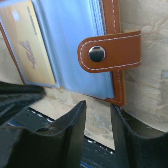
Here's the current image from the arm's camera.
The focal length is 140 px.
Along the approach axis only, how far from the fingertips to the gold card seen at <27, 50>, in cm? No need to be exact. 5cm
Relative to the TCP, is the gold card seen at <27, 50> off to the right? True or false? false
